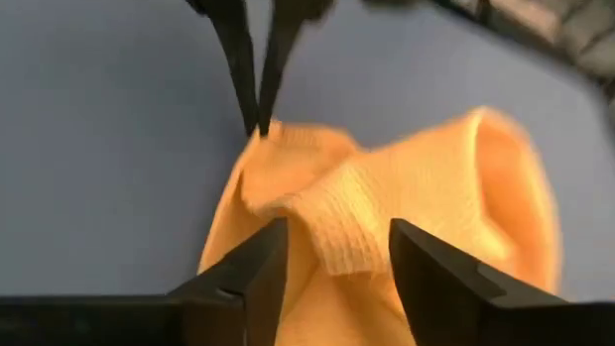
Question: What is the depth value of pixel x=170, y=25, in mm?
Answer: Close to 214 mm.

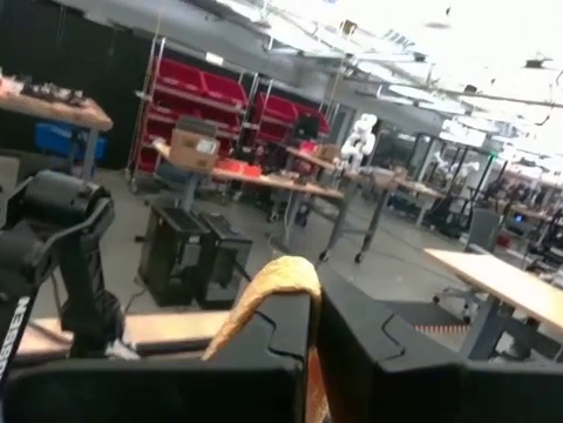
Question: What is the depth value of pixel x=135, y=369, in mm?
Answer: Close to 33 mm.

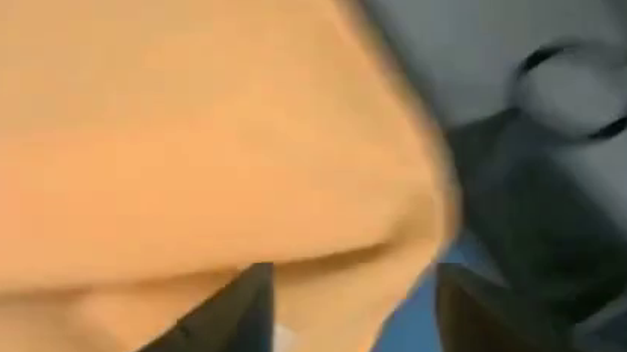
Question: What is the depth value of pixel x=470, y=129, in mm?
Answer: Close to 275 mm.

